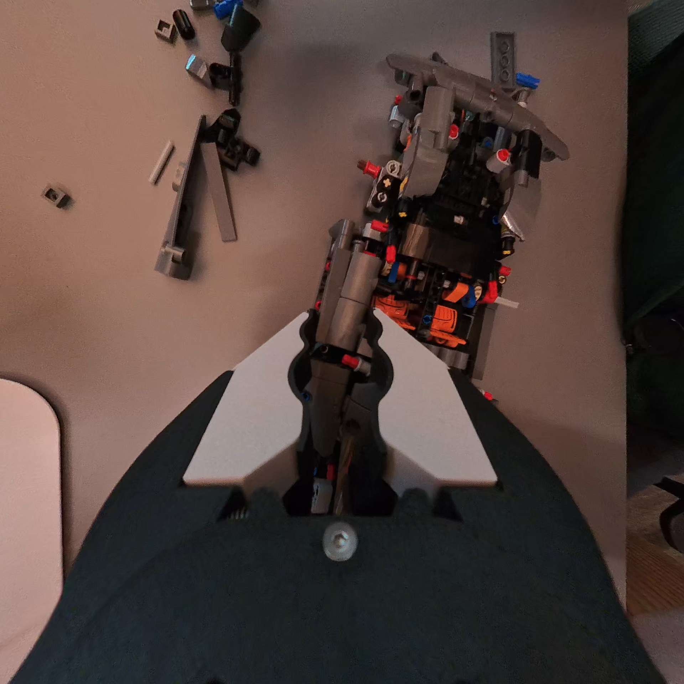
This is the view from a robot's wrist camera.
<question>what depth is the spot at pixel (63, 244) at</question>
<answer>15.1 centimeters</answer>
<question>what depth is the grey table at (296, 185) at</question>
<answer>17.0 centimeters</answer>
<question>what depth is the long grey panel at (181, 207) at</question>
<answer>15.2 centimeters</answer>
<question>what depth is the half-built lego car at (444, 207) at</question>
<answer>14.7 centimeters</answer>
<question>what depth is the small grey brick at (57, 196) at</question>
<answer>14.6 centimeters</answer>
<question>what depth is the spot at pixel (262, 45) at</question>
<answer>15.7 centimeters</answer>
